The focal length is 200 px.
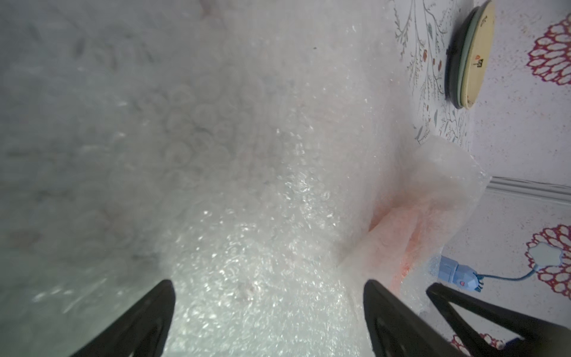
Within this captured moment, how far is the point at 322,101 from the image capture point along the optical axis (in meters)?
0.148

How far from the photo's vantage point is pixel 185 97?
0.305 ft

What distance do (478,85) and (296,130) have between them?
0.445 meters

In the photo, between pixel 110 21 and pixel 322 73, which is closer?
pixel 110 21

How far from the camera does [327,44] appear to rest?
141 mm

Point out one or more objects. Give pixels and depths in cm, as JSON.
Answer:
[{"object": "wrap", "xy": [268, 283], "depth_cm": 14.9}]

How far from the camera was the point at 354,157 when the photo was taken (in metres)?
0.189

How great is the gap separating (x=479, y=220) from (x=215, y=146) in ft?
3.216

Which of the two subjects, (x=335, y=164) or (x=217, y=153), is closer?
(x=217, y=153)

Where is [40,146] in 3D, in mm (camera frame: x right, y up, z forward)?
(-80, 10, 68)

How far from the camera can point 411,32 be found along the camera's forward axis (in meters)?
0.214

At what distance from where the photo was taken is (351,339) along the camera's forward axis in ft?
0.882

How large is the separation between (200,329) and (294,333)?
0.329ft

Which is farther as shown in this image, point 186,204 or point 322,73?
point 322,73

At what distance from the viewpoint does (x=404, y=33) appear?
20.5cm

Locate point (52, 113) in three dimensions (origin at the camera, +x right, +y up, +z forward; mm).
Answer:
(-77, 21, 69)

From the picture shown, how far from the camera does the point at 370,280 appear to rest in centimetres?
9.3

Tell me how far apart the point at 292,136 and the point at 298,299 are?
0.437 feet
